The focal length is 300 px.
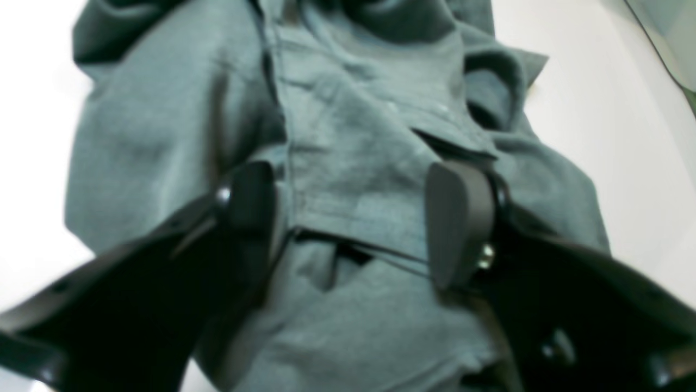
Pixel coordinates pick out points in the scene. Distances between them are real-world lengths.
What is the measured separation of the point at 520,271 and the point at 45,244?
0.163 meters

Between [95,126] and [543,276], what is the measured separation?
0.151 m

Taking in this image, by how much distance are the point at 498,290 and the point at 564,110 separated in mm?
255

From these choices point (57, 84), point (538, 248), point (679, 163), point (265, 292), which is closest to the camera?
point (538, 248)

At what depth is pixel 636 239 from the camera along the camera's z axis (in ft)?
0.730

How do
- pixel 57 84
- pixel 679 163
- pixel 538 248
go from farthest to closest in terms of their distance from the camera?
pixel 679 163 → pixel 57 84 → pixel 538 248

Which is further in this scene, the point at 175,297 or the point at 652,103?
the point at 652,103

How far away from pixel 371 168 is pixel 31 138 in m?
0.145

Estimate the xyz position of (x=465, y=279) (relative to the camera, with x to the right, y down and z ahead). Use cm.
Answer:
(3.1, 2.2, 8.2)

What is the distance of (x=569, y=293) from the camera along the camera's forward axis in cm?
6.0

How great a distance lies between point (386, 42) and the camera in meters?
0.144

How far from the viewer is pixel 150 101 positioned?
0.357 ft

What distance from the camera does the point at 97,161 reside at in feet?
0.357

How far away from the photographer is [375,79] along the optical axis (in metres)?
0.122

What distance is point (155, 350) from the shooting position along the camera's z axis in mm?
64

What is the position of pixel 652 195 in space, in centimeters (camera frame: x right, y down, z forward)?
(25.5, -0.3, 24.8)

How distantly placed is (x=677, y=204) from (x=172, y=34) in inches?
15.41

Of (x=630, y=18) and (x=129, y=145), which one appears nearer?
(x=129, y=145)

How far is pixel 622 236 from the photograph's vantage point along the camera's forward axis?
0.719ft

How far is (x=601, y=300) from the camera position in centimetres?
5.3

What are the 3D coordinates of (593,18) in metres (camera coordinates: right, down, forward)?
(0.285, -0.214, 0.345)

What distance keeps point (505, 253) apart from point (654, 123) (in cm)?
35.5

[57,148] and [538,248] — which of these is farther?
[57,148]
